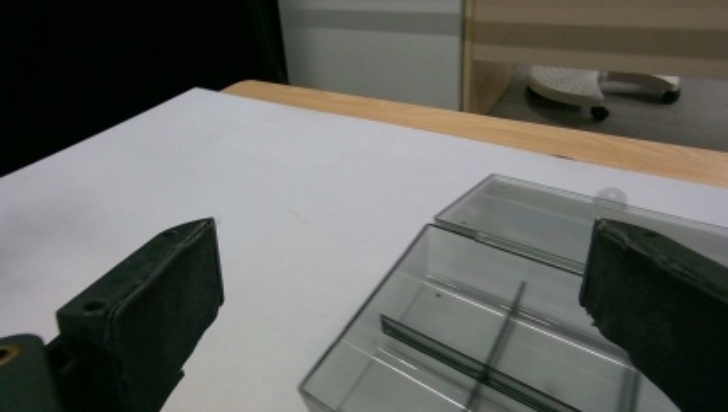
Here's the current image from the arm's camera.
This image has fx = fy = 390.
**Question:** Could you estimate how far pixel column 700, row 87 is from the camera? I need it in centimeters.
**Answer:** Approx. 171.1cm.

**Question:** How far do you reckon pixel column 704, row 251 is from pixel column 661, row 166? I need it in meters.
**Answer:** Approx. 0.130m.

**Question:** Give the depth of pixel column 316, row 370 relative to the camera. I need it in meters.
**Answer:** Approx. 0.170m.

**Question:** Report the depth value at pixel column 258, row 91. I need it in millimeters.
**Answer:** Approx. 614mm.

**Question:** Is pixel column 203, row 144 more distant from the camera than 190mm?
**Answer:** Yes.

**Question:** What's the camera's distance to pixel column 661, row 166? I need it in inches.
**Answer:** Approx. 13.7in.

